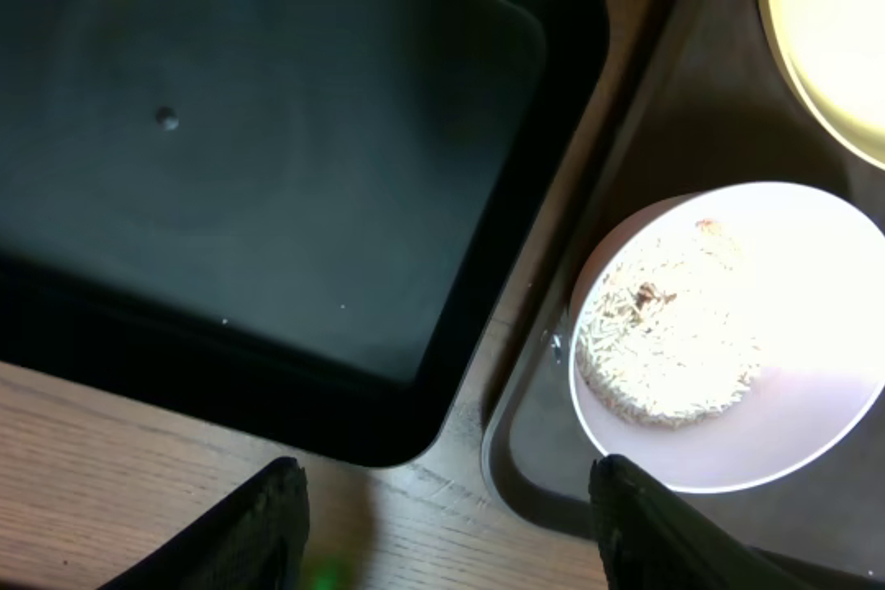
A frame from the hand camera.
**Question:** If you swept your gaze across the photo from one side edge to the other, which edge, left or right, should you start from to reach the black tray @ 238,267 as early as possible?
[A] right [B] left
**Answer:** [B] left

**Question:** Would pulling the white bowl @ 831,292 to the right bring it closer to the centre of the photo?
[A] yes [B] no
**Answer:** [B] no

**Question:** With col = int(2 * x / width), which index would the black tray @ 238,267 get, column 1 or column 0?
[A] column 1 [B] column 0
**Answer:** [B] column 0

